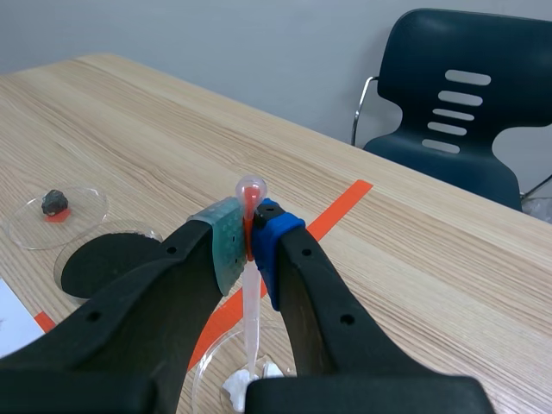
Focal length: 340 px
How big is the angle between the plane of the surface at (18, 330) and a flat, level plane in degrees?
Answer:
1°
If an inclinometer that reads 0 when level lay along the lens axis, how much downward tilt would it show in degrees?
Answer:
41°
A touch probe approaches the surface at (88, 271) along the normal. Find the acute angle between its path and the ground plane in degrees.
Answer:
88°
